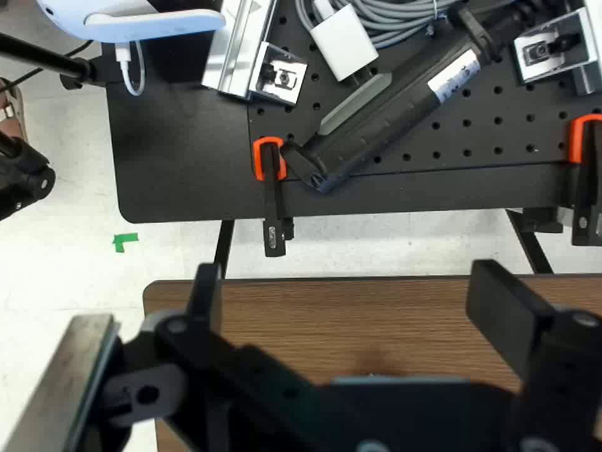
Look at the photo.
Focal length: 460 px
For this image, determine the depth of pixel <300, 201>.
About 0.455m

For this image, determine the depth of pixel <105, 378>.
About 0.094m

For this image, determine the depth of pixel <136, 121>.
About 0.462m

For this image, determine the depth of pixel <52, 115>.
About 1.392m

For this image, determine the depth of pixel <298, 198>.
About 0.455m

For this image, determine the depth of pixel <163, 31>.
About 0.361m

